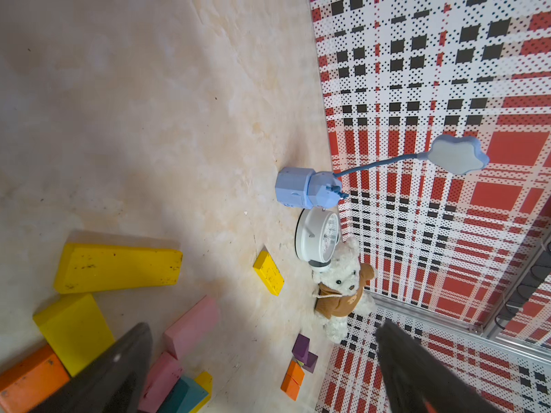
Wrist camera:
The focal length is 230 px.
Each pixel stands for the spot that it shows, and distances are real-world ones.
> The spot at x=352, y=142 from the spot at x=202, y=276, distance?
approx 49.9 cm
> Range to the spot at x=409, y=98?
I'd say 47.9 cm.
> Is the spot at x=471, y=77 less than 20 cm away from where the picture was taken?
no
